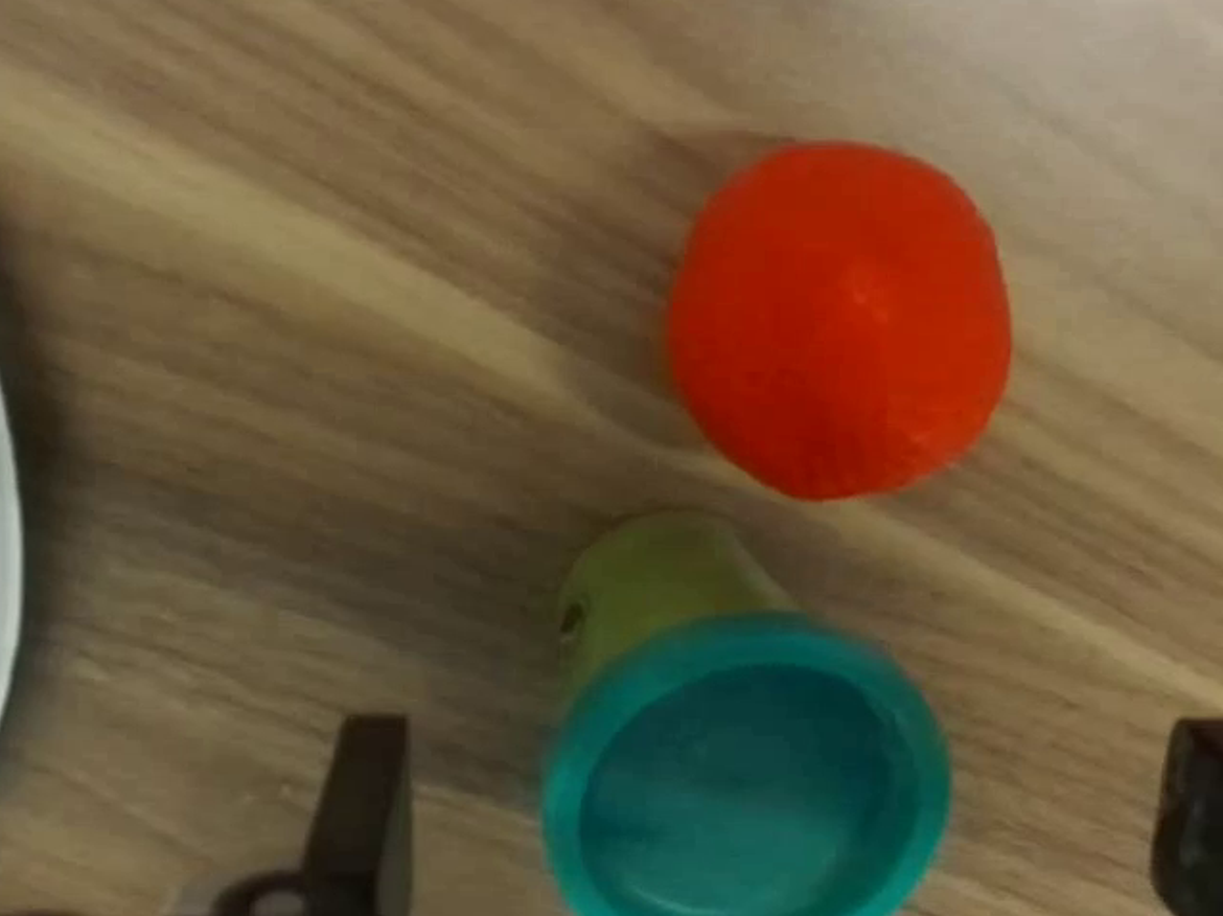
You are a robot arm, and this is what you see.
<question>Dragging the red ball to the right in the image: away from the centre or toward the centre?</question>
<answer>away from the centre</answer>
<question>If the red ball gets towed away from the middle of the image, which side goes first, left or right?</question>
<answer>right</answer>
